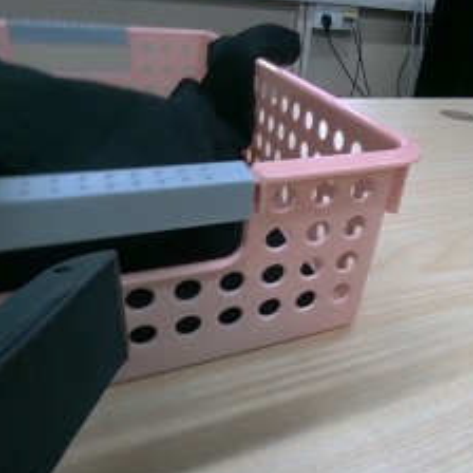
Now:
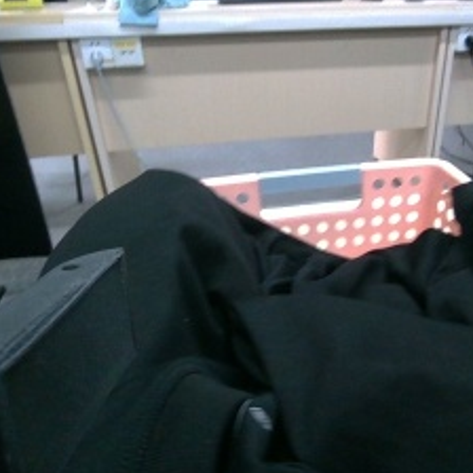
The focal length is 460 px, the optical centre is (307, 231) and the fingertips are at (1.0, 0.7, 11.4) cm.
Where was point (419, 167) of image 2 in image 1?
[188, 36]
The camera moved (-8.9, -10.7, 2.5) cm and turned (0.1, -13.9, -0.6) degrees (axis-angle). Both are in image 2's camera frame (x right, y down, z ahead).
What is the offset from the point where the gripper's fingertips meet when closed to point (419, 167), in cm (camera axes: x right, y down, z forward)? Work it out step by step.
In image 1: (188, 36)
Lens distortion: small
Without the rotation = (188, 36) rotated by (-0.1, 13.9, 0.6) degrees = (304, 42)
Parallax in y = 42 - 167 = -125 px
Pixels from centre = 42 - 231 = -189 px
Depth = (focal length × move down - pixels from centre × move ahead) / parallax = (460 × (-10.7) - (-189) × 2.5) / (-125) = (-4922 - (-472.5)) / (-125) = -4449.5 / (-125) = 35.6 cm
Right of the camera = (x - centre x) × depth / focal length = (419 - 307) × 35.6 / 460 = 8.7 cm
Down from the camera = (y - centre y) × depth / focal length = (167 - 231) × 35.6 / 460 = -5.0 cm
Offset = (right, down, depth) - fingertips = (8.7, -5.0, 35.6) - (1.0, 0.7, 11.4) = (7.7, -5.7, 24.2) cm
Between the fingers? no
